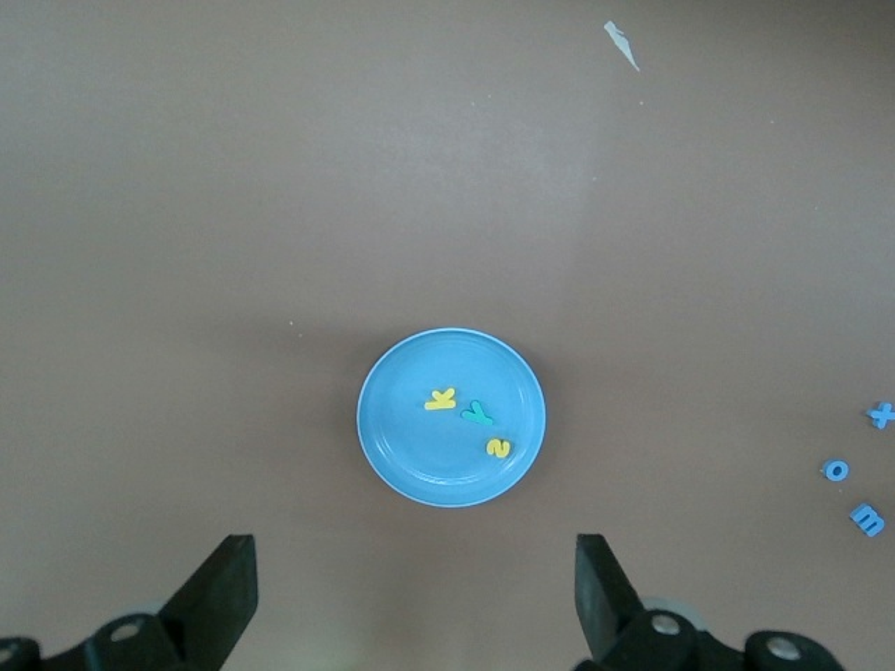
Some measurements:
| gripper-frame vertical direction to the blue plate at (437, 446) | down |
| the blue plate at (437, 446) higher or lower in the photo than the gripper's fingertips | higher |
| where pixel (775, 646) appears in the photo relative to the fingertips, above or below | below |
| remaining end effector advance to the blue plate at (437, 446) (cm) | 42 |
